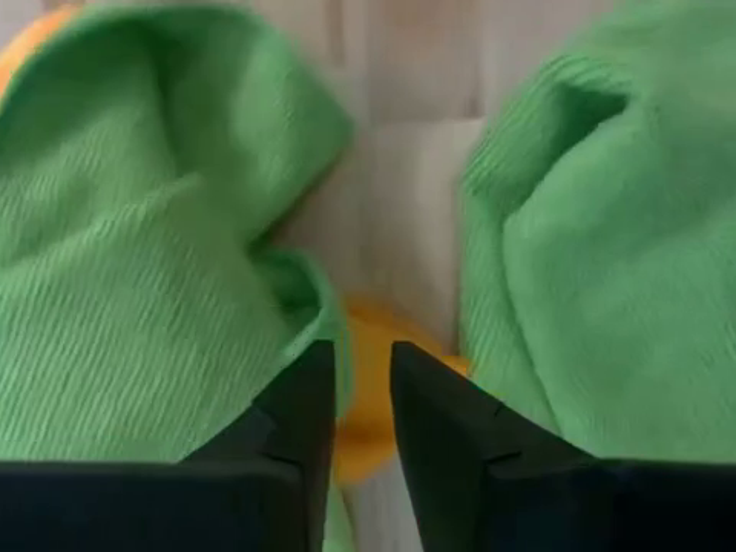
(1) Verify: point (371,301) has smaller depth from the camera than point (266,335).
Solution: nope
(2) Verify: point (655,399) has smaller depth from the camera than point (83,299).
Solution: nope
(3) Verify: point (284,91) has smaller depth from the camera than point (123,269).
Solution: nope
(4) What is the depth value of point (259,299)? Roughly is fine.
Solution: around 132 mm
